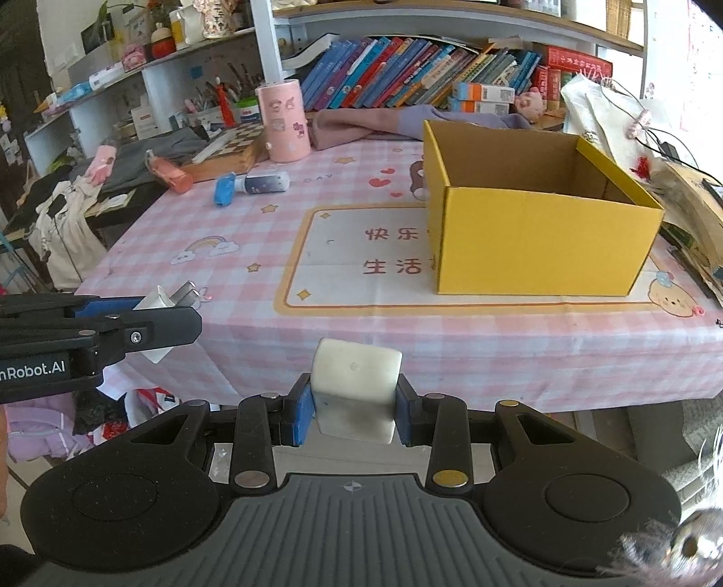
Prompt: Check whether the distance from the camera to the pink cup at (284, 121) is below 400 millimeters. Write 1 for yes and 0 for no.
Response: 0

Prompt: Estimate the distance between the camera and the white block eraser at (355, 388).
Response: 124 millimeters.

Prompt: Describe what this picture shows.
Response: A black gripper holds a white block in front of a table with a pink checked cloth, where a yellow box stands near a row of books and other household items.

Prompt: What's the camera-distance offset of the blue-capped tube at (253, 185) beyond the open yellow cardboard box at (533, 211)?
Response: Around 271 millimeters, I think.

Prompt: Guess how far the surface at (227, 340) is from the lens.
Response: 341 millimeters, roughly.

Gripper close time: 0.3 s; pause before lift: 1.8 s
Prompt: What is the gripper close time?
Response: The gripper close time is 0.3 s.

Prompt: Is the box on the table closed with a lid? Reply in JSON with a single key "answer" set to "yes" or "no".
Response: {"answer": "no"}

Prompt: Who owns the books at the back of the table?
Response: The photo can't tell me who owns the books.

